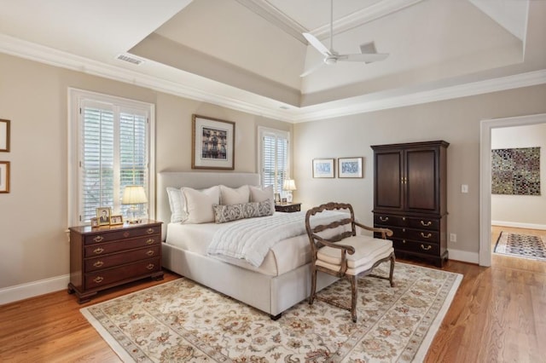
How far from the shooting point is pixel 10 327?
262 centimetres

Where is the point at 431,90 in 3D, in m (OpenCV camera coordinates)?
(2.65, -1.52, 4.79)

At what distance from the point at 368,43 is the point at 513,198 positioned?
6415 millimetres

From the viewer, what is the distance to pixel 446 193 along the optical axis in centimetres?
479

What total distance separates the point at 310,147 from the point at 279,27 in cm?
284

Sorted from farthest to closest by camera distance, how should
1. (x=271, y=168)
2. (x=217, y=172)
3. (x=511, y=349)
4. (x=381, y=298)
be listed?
1. (x=271, y=168)
2. (x=217, y=172)
3. (x=381, y=298)
4. (x=511, y=349)

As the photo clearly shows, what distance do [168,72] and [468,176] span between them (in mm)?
4876

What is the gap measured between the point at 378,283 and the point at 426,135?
281 cm

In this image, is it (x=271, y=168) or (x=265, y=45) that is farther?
(x=271, y=168)

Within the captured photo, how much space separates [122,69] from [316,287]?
3725 millimetres

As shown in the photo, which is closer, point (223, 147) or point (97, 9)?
point (97, 9)

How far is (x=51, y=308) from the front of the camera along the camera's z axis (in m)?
3.02

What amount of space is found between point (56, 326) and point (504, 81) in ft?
20.7

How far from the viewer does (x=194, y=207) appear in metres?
4.00

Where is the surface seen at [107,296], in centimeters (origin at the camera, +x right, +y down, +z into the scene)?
(-190, 133, 330)

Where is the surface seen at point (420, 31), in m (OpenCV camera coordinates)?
(2.06, -2.11, 4.00)

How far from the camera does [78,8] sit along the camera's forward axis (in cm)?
251

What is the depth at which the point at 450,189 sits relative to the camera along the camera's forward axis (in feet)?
15.7

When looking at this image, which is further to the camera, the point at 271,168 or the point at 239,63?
the point at 271,168

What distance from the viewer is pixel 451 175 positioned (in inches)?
188

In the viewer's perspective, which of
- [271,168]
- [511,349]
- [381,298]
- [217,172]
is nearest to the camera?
[511,349]

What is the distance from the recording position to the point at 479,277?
13.0 feet

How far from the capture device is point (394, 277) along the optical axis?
3918mm
